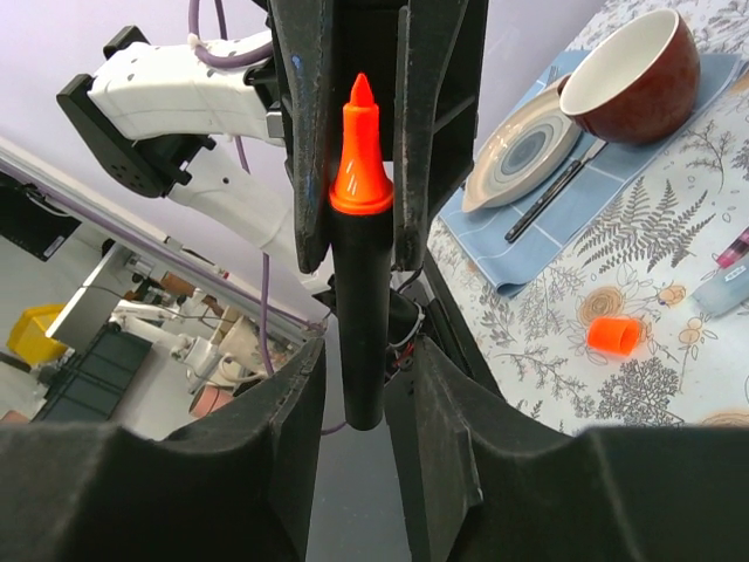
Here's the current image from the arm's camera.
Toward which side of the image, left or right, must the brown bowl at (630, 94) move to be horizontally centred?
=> left
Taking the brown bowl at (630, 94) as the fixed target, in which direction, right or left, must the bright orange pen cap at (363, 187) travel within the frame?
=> right
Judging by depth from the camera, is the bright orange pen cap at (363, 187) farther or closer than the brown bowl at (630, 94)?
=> closer
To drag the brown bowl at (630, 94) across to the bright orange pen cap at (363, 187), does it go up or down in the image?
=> down
